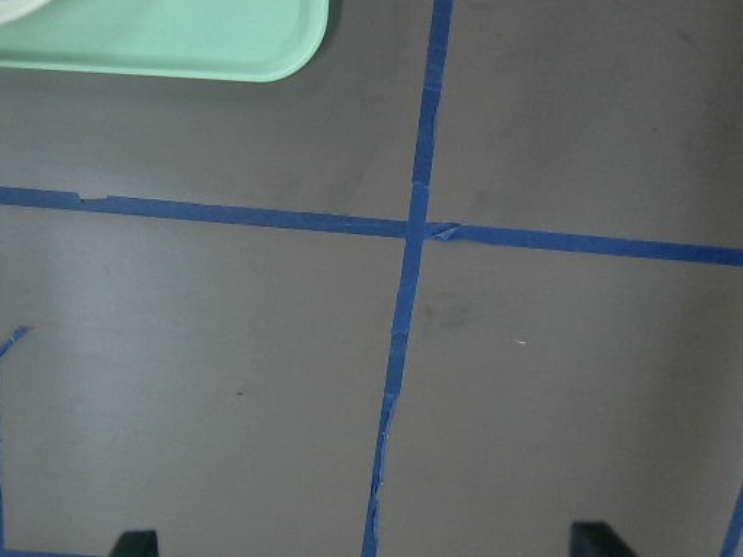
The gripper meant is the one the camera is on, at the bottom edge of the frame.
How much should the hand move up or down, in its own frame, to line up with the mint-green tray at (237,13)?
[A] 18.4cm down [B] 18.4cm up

[B]

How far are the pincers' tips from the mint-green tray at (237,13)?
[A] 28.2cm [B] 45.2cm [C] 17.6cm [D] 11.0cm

[A]

